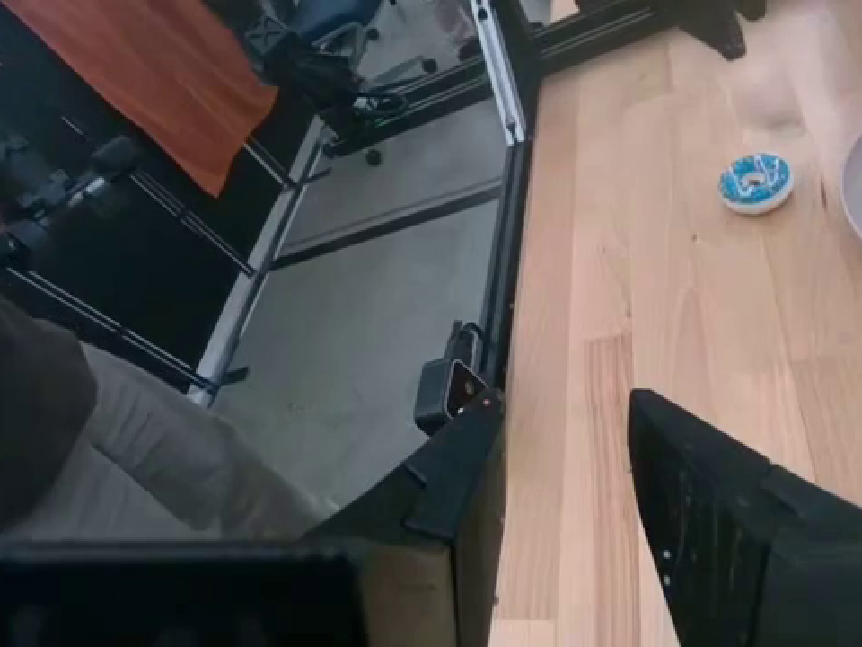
The scene depth at the small blue-iced donut at 758,177 is 0.410 m.
The physical width of the small blue-iced donut at 758,177 comes out to 0.047 m.
